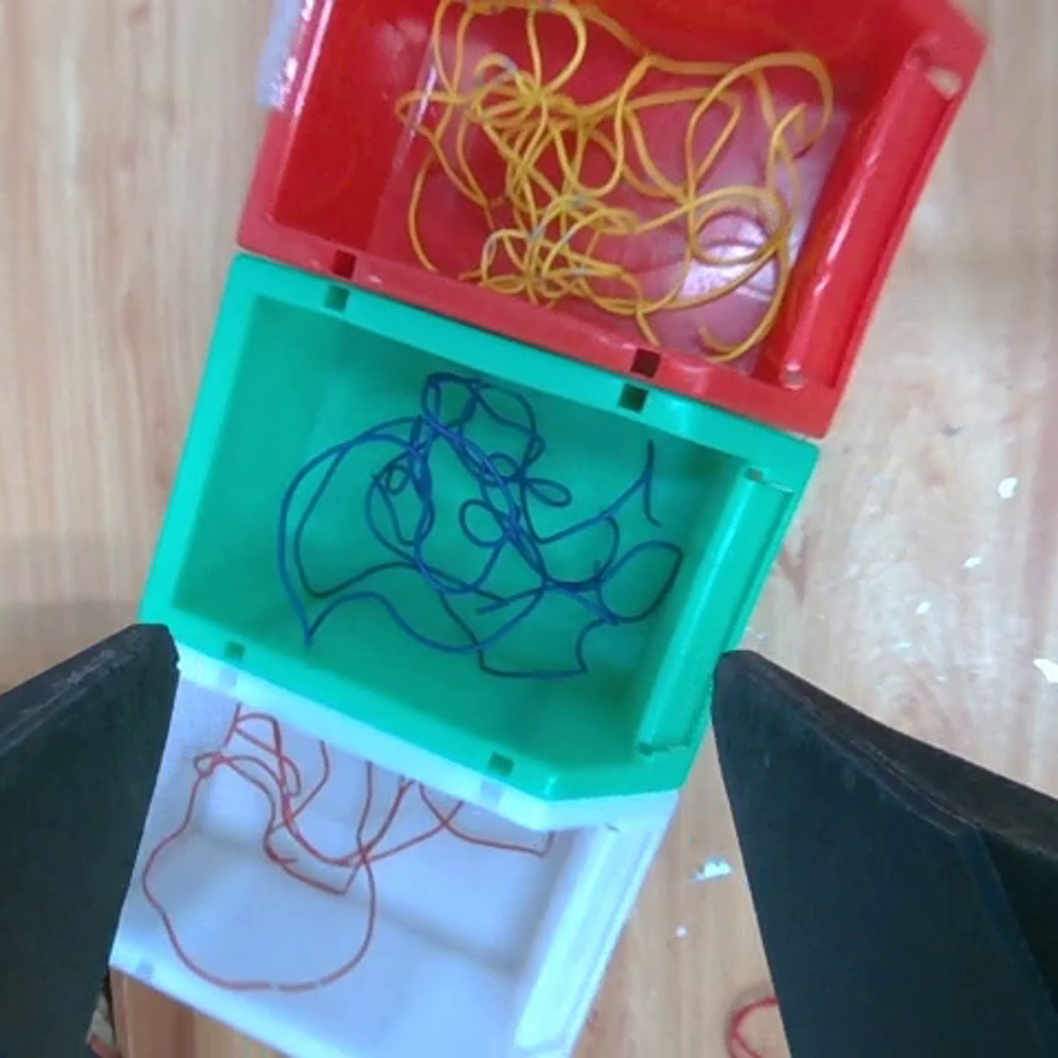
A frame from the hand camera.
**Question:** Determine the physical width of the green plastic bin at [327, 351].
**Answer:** Roughly 120 mm.

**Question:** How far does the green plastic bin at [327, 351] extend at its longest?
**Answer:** It's 181 mm long.

